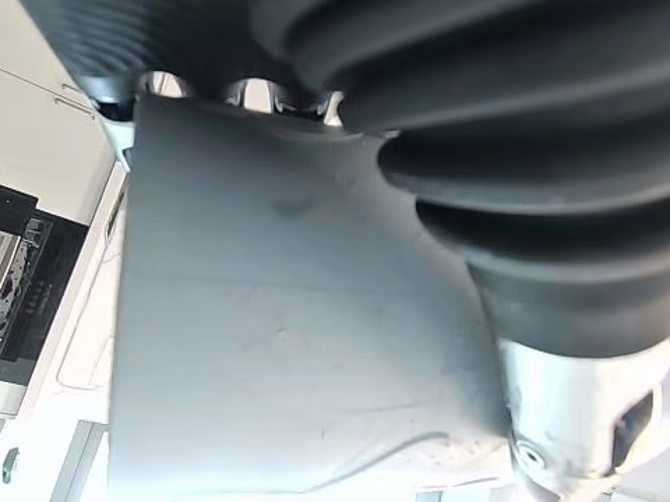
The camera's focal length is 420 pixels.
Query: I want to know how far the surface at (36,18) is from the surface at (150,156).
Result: 29 mm
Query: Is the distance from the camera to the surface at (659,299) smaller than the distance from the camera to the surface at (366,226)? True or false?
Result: true
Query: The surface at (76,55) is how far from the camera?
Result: 84 mm
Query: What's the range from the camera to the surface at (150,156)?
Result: 80 mm
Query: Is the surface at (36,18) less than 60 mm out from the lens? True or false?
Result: false
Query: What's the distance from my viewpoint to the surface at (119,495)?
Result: 75 mm
